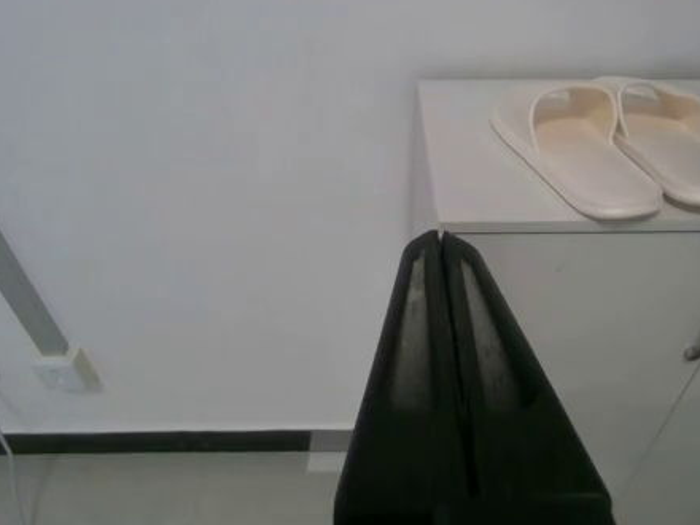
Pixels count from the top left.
1. Is the spot at (x=266, y=86) or is the spot at (x=350, y=276) the farther one from the camera? Reply in plain English.
Between the spot at (x=350, y=276) and the spot at (x=266, y=86), the one that lies farther from the camera is the spot at (x=350, y=276).
2. Is the spot at (x=220, y=282) or is the spot at (x=571, y=315) the farther one from the camera? Reply in plain English.
Between the spot at (x=571, y=315) and the spot at (x=220, y=282), the one that lies farther from the camera is the spot at (x=220, y=282).
3. Is the spot at (x=344, y=143) or is the spot at (x=177, y=296) the farther one from the camera? Reply in plain English.
Between the spot at (x=177, y=296) and the spot at (x=344, y=143), the one that lies farther from the camera is the spot at (x=177, y=296).
4. Based on this photo, what's the distance between the spot at (x=344, y=143) and the spot at (x=220, y=282), in metres? Reply in plain English.
The real-world distance between the spot at (x=344, y=143) and the spot at (x=220, y=282) is approximately 0.272 m.
5. Please report the distance between the lens and the spot at (x=77, y=217). Use metres. Reply in plain English.
The spot at (x=77, y=217) has a depth from the camera of 0.673 m.
6. Distance of the spot at (x=177, y=296) relative to the spot at (x=77, y=217), in metres? Reply in plain English.
A string stretched from the spot at (x=77, y=217) to the spot at (x=177, y=296) would measure 0.162 m.
